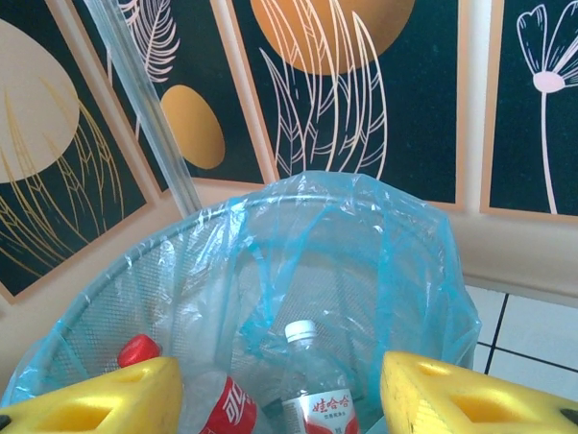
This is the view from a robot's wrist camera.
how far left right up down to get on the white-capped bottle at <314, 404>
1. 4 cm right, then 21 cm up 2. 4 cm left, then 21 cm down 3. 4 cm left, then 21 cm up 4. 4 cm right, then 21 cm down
4

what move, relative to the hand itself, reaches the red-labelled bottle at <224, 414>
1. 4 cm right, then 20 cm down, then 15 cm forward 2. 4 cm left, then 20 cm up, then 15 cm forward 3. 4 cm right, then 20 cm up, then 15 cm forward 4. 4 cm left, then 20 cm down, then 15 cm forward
4

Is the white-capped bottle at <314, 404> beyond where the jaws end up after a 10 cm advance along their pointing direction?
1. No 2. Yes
2

